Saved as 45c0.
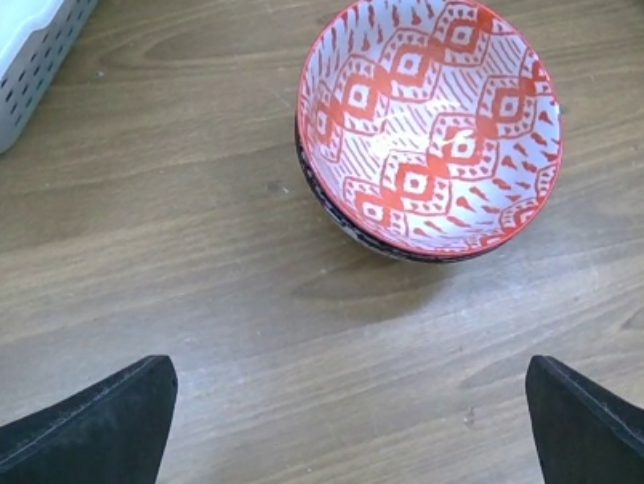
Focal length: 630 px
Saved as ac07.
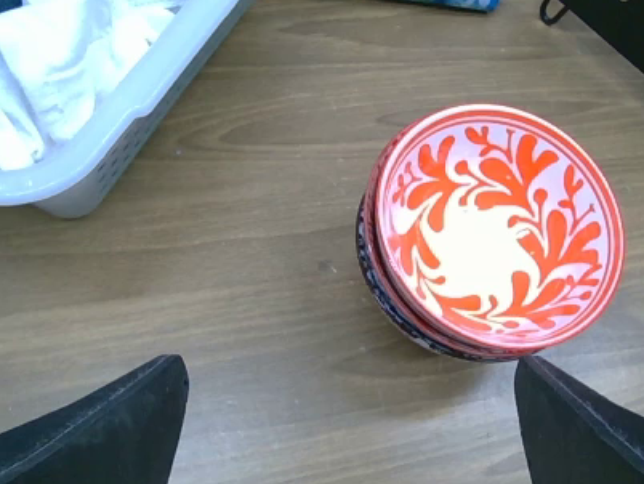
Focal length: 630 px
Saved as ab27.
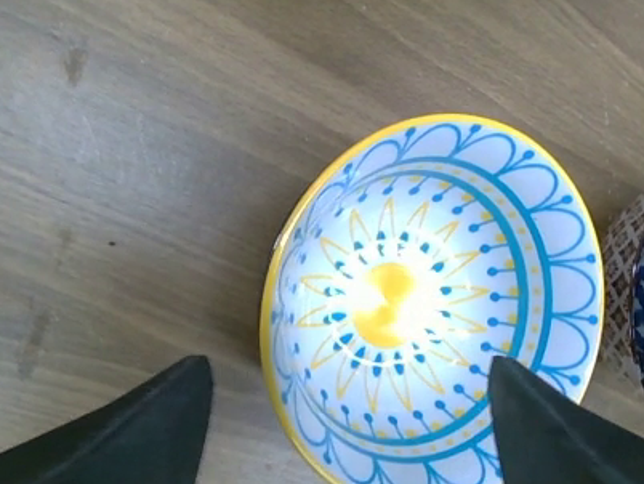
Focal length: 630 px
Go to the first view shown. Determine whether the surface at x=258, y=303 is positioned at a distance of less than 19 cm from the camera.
No.
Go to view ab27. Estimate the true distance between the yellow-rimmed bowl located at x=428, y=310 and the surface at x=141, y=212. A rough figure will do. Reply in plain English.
Measured point to point, the yellow-rimmed bowl located at x=428, y=310 and the surface at x=141, y=212 are 11 cm apart.
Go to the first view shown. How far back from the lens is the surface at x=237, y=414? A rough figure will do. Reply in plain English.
From the lens, the surface at x=237, y=414 is about 29 cm away.
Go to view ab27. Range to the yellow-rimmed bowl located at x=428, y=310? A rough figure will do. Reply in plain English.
The camera depth at the yellow-rimmed bowl located at x=428, y=310 is 23 cm.
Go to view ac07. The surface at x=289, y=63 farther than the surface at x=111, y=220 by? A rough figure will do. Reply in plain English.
The range offset of the surface at x=289, y=63 beyond the surface at x=111, y=220 is 5 cm.
